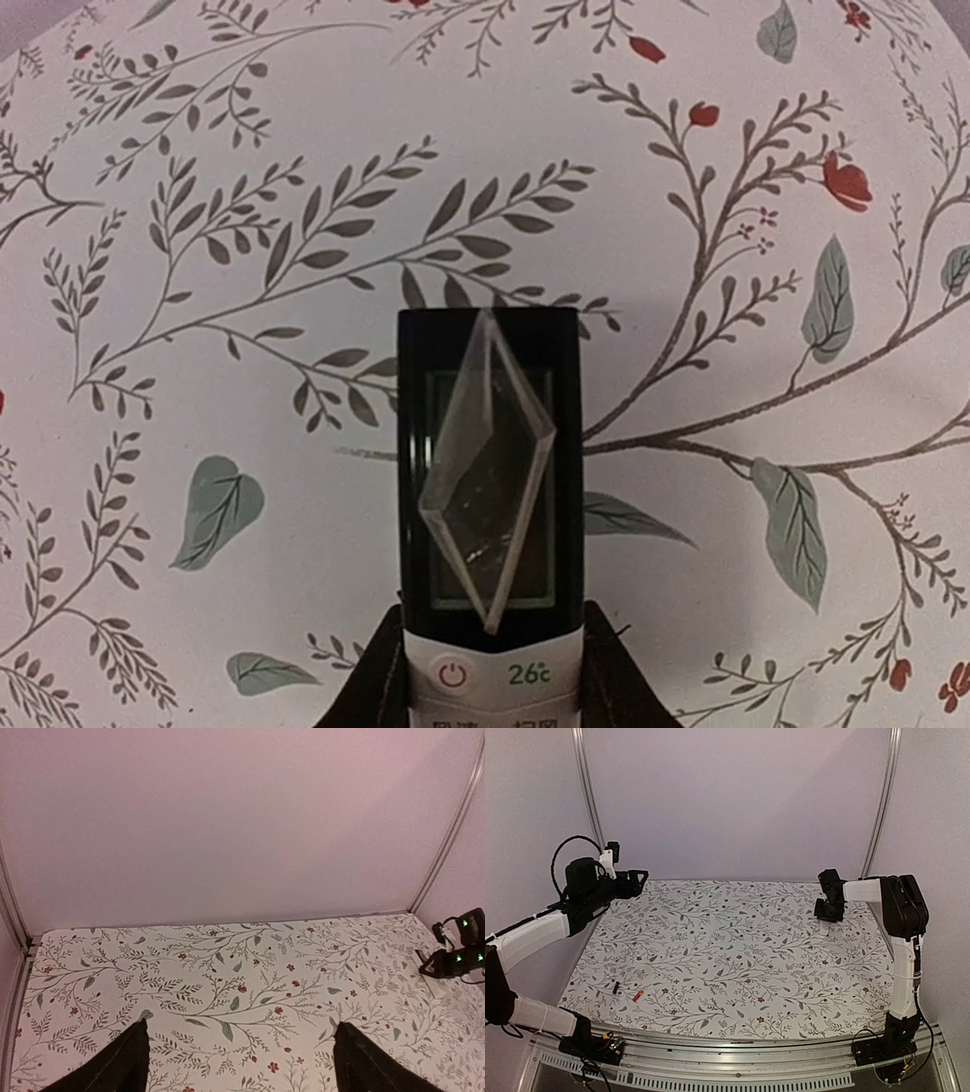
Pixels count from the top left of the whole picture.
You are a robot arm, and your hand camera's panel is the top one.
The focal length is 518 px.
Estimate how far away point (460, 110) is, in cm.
11.1
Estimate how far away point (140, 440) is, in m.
0.10
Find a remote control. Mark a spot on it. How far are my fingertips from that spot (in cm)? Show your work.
Where the fingertips would meet: at (494, 624), depth: about 9.3 cm
Remote control: at (453, 673), depth: about 7.0 cm
Ahead = object depth - fingertip depth = 7.0 - 9.3 = -2.3 cm
Right of the fingertips: about -0.7 cm
Down from the fingertips: about -0.4 cm
Straight-line distance = sqrt(ahead^2 + right^2 + down^2) = sqrt((-2.3)^2 + (-0.7)^2 + (-0.4)^2) = 2.4 cm
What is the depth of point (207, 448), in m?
0.10
